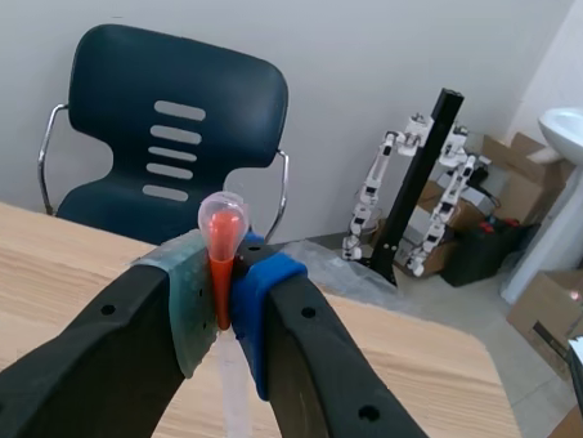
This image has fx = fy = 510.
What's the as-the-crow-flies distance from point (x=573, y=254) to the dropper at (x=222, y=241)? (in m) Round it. 2.2 m
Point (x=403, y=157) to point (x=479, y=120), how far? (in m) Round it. 0.5 m
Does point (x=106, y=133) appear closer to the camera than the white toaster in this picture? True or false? no white toaster visible
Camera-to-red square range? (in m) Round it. not in frame
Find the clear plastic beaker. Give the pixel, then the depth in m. clear plastic beaker not visible
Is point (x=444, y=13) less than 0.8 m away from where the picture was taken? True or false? false
